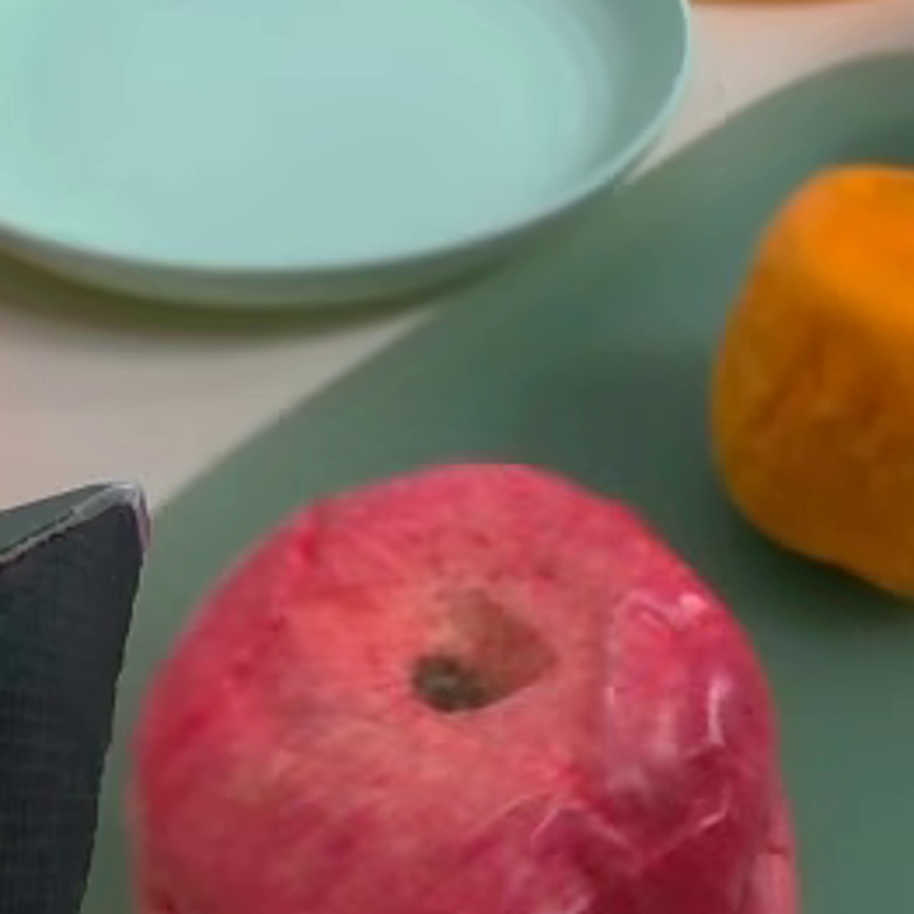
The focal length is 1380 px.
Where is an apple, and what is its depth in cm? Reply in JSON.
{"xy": [451, 866], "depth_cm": 12.2}
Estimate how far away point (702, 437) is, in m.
0.25
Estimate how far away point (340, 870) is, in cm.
12.3
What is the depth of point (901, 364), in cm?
19.6
